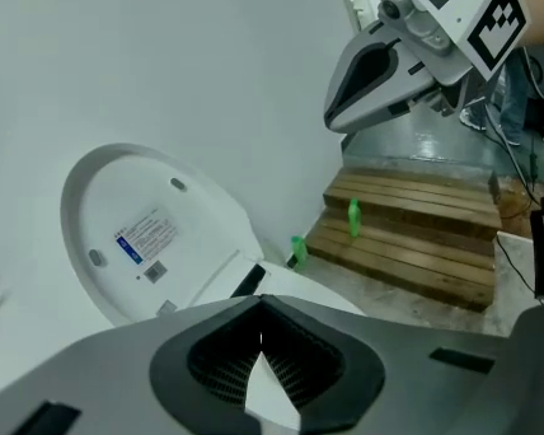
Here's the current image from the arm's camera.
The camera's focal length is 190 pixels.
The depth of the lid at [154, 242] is 44.0 centimetres.
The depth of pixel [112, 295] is 35.9 centimetres.
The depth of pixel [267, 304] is 10.3 centimetres.
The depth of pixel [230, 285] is 57.5 centimetres.
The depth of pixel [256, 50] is 61.3 centimetres.
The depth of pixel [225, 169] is 66.7 centimetres.
